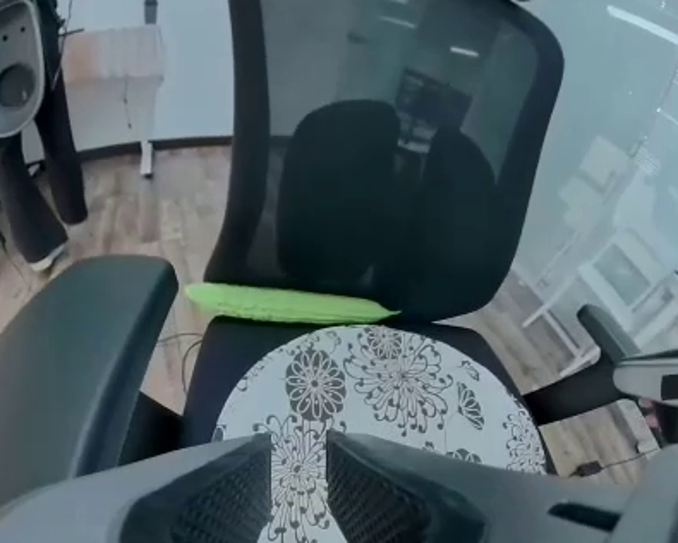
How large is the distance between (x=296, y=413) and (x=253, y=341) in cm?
11.4

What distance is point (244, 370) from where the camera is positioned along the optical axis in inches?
10.90

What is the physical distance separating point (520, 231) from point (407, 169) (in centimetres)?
22.9

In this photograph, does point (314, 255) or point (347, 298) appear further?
point (347, 298)

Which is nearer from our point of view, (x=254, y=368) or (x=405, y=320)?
(x=254, y=368)

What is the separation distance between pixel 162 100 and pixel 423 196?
2.125 meters

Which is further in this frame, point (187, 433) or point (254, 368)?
point (254, 368)

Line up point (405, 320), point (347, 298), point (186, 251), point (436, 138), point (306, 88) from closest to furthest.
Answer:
point (306, 88) < point (436, 138) < point (347, 298) < point (405, 320) < point (186, 251)

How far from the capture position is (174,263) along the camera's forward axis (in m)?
0.945

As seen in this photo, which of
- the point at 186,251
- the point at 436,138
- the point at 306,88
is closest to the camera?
the point at 306,88

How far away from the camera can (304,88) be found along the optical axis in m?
0.264

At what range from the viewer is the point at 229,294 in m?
0.319

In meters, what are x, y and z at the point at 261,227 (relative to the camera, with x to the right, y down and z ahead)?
(-0.090, -0.054, 0.300)

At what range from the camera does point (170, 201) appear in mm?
1262

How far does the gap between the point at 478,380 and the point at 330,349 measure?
0.222 m

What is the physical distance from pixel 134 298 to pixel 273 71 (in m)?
0.273

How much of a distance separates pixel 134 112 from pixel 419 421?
2242mm

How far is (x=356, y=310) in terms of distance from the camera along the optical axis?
1.326ft

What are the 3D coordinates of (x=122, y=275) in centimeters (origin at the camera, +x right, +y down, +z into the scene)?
(-12.3, -0.1, 11.9)

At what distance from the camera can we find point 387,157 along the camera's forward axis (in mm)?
317

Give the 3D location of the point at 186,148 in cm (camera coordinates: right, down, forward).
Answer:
(-120.1, -105.0, 183.6)

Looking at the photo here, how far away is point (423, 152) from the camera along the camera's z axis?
326mm

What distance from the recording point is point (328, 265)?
1.179 feet
